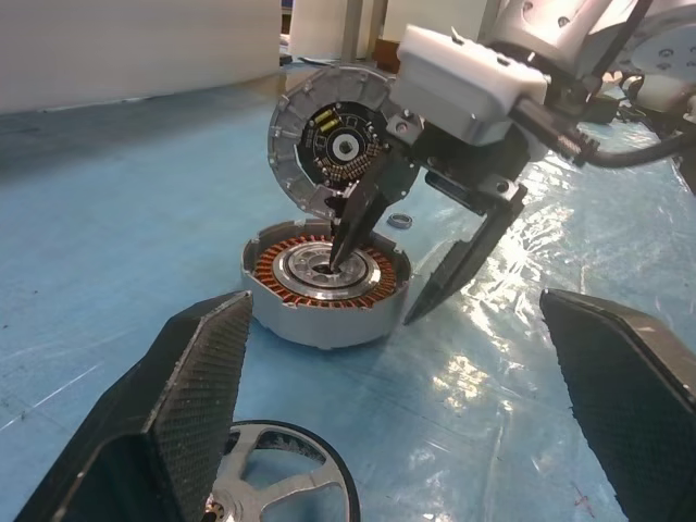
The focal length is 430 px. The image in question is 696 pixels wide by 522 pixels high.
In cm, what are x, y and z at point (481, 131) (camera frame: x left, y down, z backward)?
(-4.6, -4.7, -15.0)

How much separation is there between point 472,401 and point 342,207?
5.27 inches

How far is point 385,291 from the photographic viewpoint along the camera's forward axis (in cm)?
22.8

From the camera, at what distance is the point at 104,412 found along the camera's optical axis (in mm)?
61

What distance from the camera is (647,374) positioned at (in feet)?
0.218

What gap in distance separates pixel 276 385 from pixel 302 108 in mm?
155

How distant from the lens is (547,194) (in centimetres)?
45.7

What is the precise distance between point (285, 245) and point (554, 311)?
0.183 m

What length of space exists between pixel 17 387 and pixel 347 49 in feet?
3.227

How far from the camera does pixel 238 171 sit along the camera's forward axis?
0.419 meters

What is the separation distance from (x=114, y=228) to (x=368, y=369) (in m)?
0.215

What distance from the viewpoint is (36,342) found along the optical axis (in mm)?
210

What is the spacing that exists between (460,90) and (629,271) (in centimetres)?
26.2

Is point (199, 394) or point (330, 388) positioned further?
point (330, 388)

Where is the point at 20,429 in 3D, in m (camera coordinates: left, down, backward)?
(0.133, 0.066, -0.171)

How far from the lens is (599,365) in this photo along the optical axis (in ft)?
0.259

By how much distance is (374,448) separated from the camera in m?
0.178

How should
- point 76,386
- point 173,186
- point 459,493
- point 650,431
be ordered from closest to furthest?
point 650,431, point 459,493, point 76,386, point 173,186

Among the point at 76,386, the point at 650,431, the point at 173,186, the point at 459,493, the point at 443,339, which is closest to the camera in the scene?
the point at 650,431

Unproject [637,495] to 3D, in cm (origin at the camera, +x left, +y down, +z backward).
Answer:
(-4.8, 3.8, -7.0)

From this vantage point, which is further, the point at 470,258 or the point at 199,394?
the point at 470,258

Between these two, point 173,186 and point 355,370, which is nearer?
point 355,370

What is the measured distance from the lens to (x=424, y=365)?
0.221m
